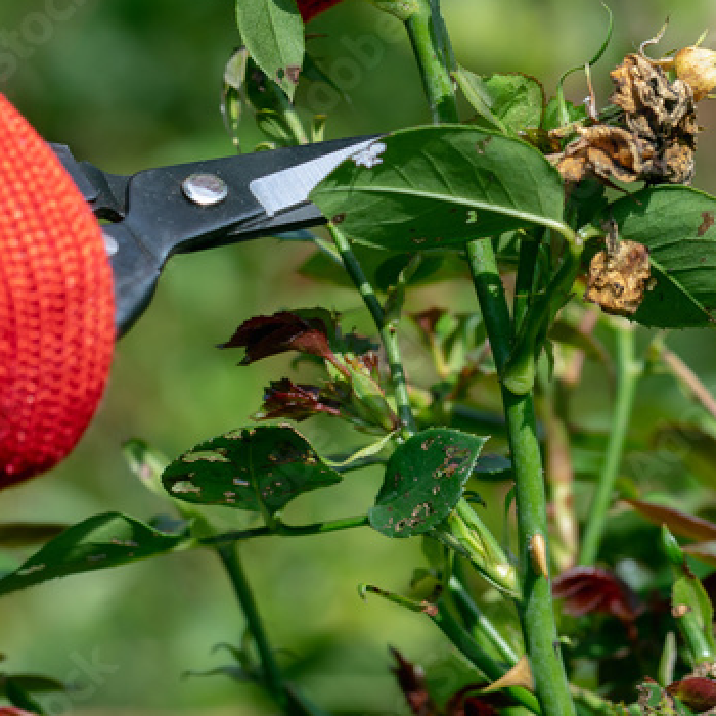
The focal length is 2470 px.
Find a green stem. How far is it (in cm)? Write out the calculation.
Location: (369, 301)
Opposite edges: (291, 109), (414, 424)
Span in pixels = √((414 - 291)² + (424 - 109)²) = 338 px
Real span ≈ 6.7 cm
Distance = focal length × real span / span in pixels = 2470 × 6.7 / 338 = 49.0 cm
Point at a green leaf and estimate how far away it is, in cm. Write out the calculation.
Location: (442, 189)
Opposite edges: (316, 195), (561, 183)
Span in pixels = √((561 - 316)² + (195 - 183)²) = 245 px
Real span ≈ 4.3 cm
Distance = focal length × real span / span in pixels = 2470 × 4.3 / 245 = 43.4 cm
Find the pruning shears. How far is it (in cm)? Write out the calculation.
Location: (201, 205)
Opposite edges: (103, 238), (377, 140)
Span in pixels = √((377 - 103)² + (238 - 140)²) = 291 px
Real span ≈ 5.7 cm
Distance = focal length × real span / span in pixels = 2470 × 5.7 / 291 = 48.4 cm
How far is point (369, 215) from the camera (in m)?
0.430
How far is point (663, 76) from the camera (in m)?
0.430
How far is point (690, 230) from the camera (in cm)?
43.2
